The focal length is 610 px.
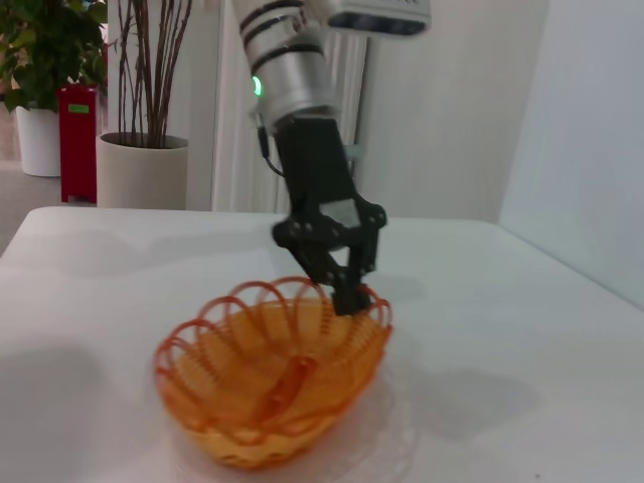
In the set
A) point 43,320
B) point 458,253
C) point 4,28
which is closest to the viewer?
point 43,320

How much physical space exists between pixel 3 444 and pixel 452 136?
1124mm

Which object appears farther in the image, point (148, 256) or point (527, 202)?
point (527, 202)

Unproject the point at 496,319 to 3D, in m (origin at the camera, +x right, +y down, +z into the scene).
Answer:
(0.148, 0.067, 0.537)

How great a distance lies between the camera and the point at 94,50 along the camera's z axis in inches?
126.12

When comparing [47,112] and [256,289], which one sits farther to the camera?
[47,112]

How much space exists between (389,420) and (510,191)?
0.54m

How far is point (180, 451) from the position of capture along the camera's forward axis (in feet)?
1.06

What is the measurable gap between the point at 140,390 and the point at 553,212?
0.55 metres

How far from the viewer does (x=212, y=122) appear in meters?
1.91

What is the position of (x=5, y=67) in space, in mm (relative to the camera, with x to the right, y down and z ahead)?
(-1626, -882, 3099)

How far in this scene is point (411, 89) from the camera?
1.51 metres

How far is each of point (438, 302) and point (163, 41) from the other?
2151 millimetres

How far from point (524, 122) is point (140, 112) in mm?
2111

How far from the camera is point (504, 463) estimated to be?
0.35 m

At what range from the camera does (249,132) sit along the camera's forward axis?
1.83m

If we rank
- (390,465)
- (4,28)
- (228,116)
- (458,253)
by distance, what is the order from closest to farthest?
(390,465) < (458,253) < (228,116) < (4,28)

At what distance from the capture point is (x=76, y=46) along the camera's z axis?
3.17 meters

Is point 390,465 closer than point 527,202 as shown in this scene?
Yes

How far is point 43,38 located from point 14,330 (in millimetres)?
3139

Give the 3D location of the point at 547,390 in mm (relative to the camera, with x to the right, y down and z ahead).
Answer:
(153, 103, 428)

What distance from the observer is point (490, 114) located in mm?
1156

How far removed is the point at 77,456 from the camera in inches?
12.33
